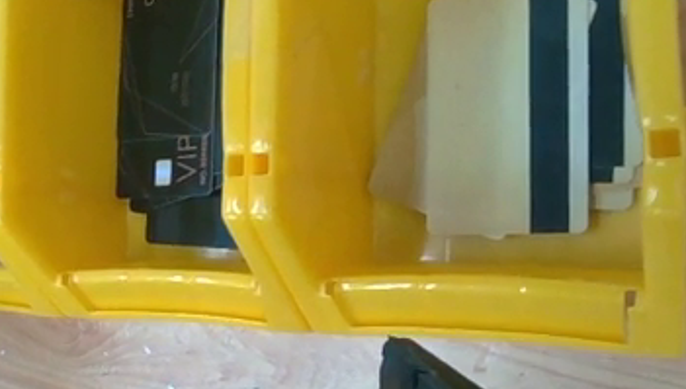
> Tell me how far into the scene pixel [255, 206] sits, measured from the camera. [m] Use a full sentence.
The z-distance from the camera to pixel [255, 206] is 0.263 metres.
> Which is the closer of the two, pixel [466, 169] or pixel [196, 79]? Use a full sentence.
In the depth comparison of pixel [466, 169] and pixel [196, 79], the closer one is pixel [466, 169].
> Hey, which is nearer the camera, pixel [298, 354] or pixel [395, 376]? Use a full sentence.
Of pixel [395, 376] and pixel [298, 354], the one nearer the lens is pixel [395, 376].
